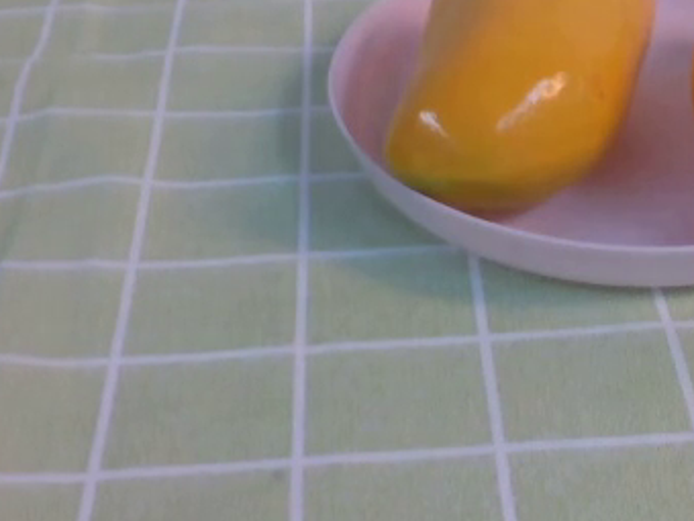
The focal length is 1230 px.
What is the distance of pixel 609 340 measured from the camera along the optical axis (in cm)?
31.8

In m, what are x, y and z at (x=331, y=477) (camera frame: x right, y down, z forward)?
(-0.004, 0.051, 0.288)

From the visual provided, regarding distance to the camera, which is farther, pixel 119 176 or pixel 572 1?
pixel 119 176

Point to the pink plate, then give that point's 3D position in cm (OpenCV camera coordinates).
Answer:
(631, 229), at (8.2, -0.9, 35.1)

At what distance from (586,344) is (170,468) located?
0.363 ft

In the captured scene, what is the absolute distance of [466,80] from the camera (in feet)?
1.089

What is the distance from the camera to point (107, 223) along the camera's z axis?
0.376m

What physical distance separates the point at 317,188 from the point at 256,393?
0.090m

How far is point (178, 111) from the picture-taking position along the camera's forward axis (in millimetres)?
424

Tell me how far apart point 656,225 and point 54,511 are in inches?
7.19

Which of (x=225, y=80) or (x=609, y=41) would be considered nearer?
(x=609, y=41)

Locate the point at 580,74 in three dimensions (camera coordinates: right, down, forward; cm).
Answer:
(6.3, -5.0, 33.4)

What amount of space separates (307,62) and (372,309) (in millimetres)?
140

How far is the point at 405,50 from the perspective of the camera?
16.58 inches

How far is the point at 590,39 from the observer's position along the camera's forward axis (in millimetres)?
341

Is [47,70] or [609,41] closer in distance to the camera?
[609,41]

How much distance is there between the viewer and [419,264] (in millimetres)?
349

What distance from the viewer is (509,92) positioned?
0.328m
